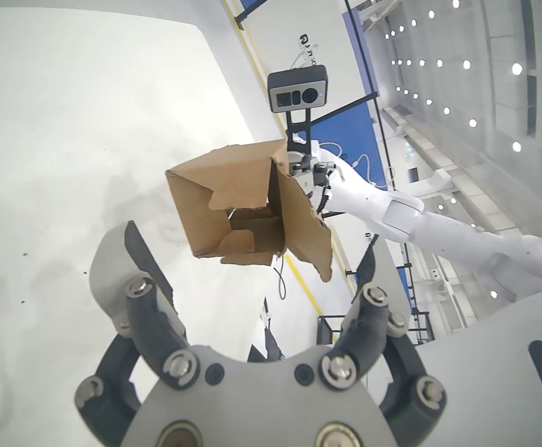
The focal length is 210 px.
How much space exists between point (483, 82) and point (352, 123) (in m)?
3.681

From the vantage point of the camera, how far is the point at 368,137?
2669 mm

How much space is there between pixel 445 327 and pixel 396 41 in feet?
21.522

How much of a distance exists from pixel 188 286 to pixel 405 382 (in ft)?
1.000

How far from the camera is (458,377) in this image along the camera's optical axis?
306 millimetres

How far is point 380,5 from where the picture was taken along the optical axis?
13.511 ft

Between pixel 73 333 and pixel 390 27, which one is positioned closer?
pixel 73 333

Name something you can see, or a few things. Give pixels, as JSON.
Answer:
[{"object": "carton", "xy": [239, 205]}]

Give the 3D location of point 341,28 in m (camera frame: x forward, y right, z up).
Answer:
(2.128, 0.746, 2.037)

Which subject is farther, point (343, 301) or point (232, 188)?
point (343, 301)

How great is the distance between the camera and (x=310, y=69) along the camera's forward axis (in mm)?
230

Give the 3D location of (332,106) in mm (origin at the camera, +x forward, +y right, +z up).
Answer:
(2578, 750, 1426)

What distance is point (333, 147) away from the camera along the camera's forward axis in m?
2.859

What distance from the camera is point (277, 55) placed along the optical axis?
95.27 inches

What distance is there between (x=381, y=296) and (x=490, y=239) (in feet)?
1.866

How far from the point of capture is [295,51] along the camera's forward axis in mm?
2353

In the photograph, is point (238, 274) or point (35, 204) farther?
point (238, 274)

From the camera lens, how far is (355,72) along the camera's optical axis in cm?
232.7
